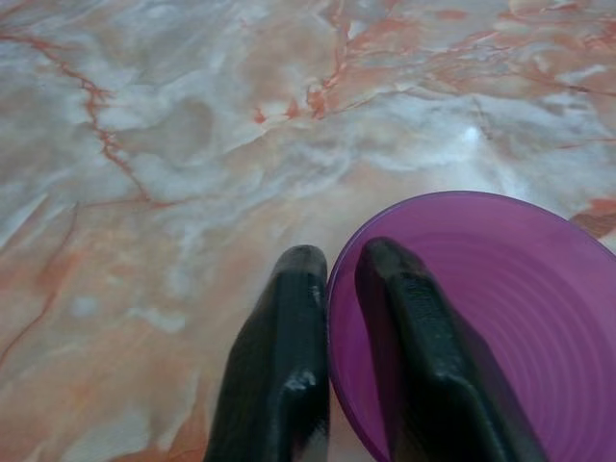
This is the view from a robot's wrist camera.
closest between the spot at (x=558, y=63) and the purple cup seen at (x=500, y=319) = purple cup seen at (x=500, y=319)
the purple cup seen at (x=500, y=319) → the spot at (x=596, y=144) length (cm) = 16
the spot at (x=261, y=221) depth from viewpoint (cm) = 21
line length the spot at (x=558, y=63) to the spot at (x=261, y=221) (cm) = 24
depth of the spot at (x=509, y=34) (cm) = 30
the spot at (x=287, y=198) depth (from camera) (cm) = 22
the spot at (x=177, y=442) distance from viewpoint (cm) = 15
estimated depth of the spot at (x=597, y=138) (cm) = 23
